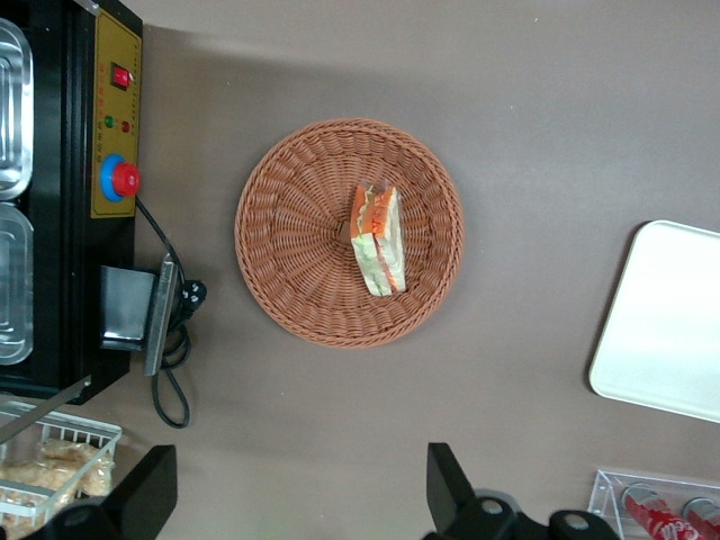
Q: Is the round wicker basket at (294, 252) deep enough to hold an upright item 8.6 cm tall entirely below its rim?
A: no
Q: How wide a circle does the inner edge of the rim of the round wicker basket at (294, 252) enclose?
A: 27.5 cm
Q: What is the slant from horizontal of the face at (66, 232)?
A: 63 degrees
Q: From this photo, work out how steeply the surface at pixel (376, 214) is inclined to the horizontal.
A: 65 degrees
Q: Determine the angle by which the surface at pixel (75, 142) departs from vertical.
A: 59 degrees
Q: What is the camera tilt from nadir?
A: 8 degrees
